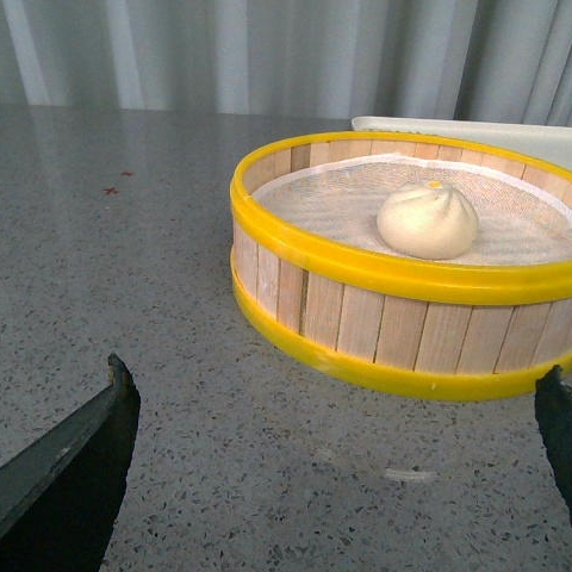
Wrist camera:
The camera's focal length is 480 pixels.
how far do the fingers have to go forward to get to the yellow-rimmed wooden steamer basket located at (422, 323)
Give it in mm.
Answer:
Roughly 79 millimetres.
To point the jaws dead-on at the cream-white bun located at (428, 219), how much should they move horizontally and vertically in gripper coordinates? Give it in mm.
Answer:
Right: 68 millimetres, then down: 28 millimetres.
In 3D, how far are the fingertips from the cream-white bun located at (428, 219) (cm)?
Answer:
Roughly 18.8 centimetres.
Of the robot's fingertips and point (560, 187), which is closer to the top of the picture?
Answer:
Point (560, 187).
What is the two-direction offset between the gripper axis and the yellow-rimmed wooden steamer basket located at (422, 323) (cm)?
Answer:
Right: 4.3 centimetres, then down: 3.5 centimetres.
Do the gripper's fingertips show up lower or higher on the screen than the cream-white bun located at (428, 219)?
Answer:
Lower.
